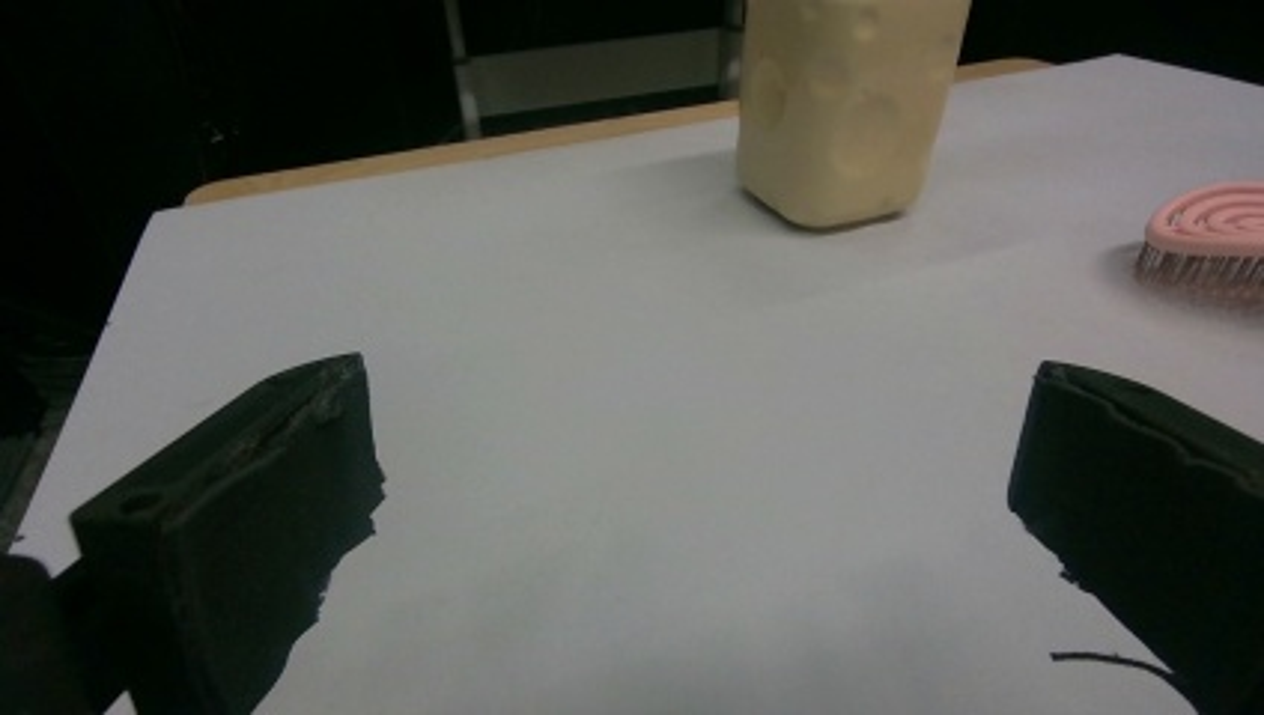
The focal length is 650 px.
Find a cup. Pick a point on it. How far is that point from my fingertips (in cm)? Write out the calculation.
Where the fingertips would meet: at (691, 395), depth ≈ 11.2 cm
Cup: at (845, 105), depth ≈ 28.8 cm
Forward = object depth − fingertip depth = 28.8 − 11.2 = 17.6 cm
Right of the fingertips ≈ 8.6 cm
Down from the fingertips ≈ -11.9 cm
Straight-line distance = √(forward² + right² + down²) = √(17.6² + 8.6² + (-11.9)²) = 22.9 cm
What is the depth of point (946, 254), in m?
0.314
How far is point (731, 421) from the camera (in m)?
0.224
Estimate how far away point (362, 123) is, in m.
1.566
